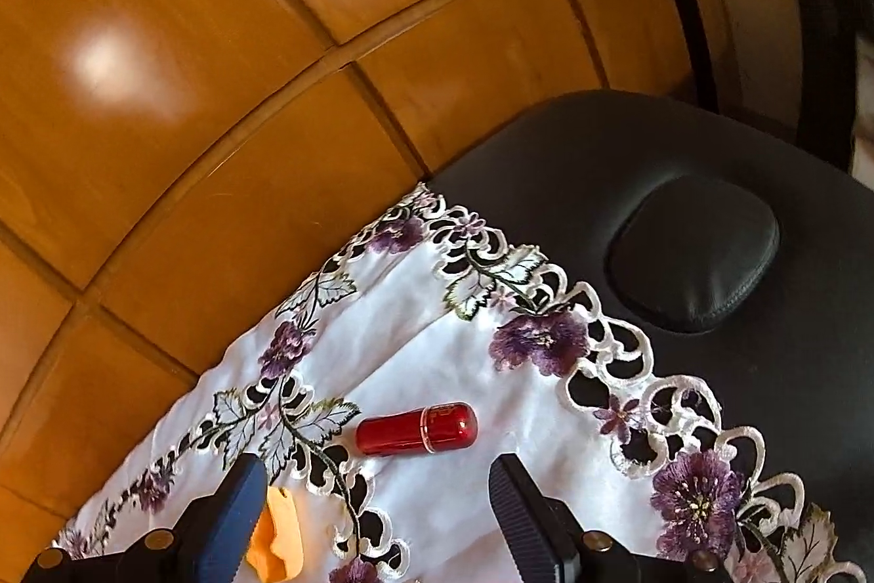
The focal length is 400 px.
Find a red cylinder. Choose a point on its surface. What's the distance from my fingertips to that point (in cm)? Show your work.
Where the fingertips would meet: pixel (380, 461), depth ~ 12.9 cm
Red cylinder: pixel (442, 426), depth ~ 21.1 cm
Ahead = object depth - fingertip depth = 21.1 - 12.9 = 8.2 cm
Right of the fingertips ~ 3.4 cm
Down from the fingertips ~ 0.4 cm
Distance = sqrt(ahead**2 + right**2 + down**2) = sqrt(8.2**2 + 3.4**2 + 0.4**2) = 8.9 cm
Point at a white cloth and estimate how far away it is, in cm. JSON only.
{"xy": [394, 328], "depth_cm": 30.3}
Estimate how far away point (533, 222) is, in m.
0.288
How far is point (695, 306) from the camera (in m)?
0.184
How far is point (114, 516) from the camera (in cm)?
37.9
